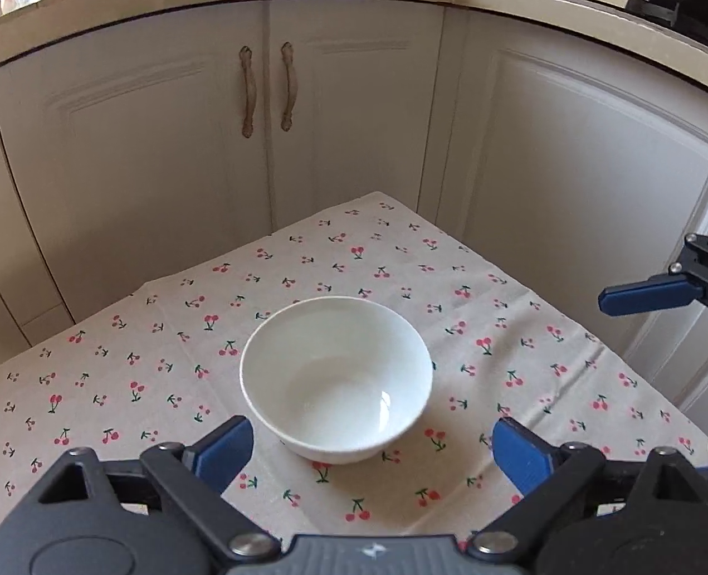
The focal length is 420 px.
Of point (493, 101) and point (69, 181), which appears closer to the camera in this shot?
point (69, 181)

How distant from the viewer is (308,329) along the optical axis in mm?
262

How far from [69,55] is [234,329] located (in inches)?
15.40

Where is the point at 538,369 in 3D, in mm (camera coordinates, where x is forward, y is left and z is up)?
(288, -139, -61)

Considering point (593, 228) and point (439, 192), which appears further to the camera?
point (439, 192)

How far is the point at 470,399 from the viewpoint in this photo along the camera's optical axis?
0.864ft

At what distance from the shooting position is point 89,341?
0.958ft

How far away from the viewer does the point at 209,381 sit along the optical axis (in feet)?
0.895

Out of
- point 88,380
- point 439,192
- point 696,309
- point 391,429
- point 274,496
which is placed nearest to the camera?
point 274,496

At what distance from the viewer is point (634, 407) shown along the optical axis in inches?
10.12

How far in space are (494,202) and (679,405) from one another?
533 millimetres

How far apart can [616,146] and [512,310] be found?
0.416 metres

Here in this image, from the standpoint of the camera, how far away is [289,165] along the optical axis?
0.657m

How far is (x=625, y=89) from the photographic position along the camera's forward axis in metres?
0.470

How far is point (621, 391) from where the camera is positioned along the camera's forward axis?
26.8cm

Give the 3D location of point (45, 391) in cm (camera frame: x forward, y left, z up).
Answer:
(25.3, 24.5, -7.5)

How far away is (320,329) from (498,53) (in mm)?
628
